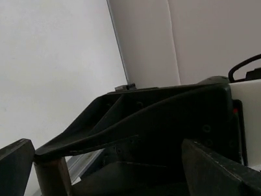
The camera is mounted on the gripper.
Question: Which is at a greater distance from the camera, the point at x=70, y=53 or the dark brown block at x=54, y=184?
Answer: The point at x=70, y=53.

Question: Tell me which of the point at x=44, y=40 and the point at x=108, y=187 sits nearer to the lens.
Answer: The point at x=108, y=187.

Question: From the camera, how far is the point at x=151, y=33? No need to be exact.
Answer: About 757 mm.

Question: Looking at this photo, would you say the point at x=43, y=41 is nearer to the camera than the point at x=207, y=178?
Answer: No.

